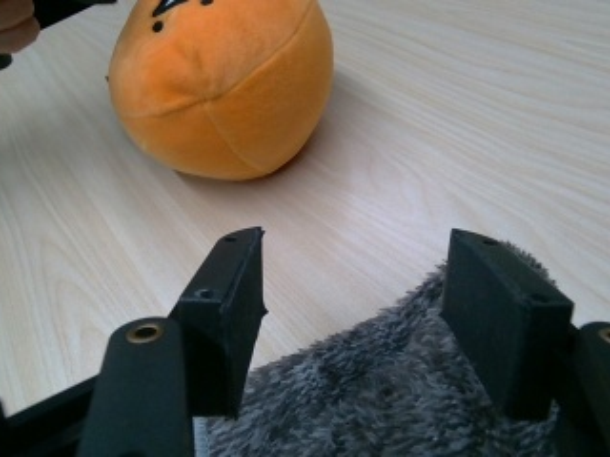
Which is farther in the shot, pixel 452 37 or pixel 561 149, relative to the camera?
pixel 452 37

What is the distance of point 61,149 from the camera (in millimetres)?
323

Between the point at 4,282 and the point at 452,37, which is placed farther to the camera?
the point at 452,37

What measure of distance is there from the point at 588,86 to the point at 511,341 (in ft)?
0.816

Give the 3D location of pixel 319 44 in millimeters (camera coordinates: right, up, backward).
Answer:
(8, 96, -214)

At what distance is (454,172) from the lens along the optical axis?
0.750 feet

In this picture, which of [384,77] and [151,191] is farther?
[384,77]

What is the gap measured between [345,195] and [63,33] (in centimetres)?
43.6

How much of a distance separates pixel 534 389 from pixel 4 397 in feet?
0.742

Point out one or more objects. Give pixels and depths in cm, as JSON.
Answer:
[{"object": "plush", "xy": [225, 84], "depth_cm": 19.0}]

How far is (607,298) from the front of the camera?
0.554ft

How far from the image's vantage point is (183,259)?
22.9 cm

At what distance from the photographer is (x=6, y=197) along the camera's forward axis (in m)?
0.298

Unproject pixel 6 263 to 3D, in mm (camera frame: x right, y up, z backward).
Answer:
(-181, -21, -254)

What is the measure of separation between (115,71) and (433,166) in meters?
0.176

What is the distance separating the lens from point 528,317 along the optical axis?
6.9 centimetres

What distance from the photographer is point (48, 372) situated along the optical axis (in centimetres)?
20.1

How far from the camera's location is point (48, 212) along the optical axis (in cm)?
27.8
